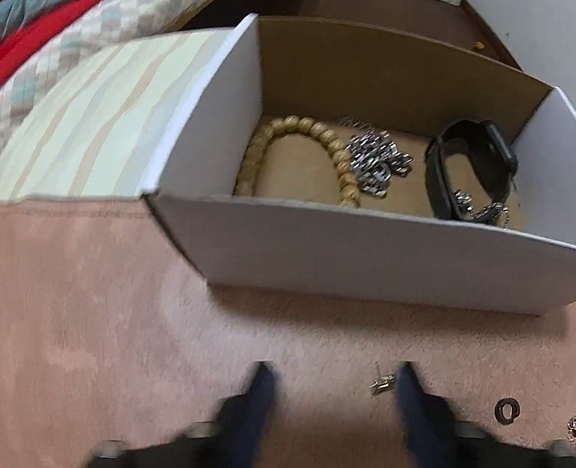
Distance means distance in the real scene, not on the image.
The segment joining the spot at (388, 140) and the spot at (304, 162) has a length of 5.0 cm.
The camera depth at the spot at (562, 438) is 9.5 cm.
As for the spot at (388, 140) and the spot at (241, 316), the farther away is the spot at (388, 140).
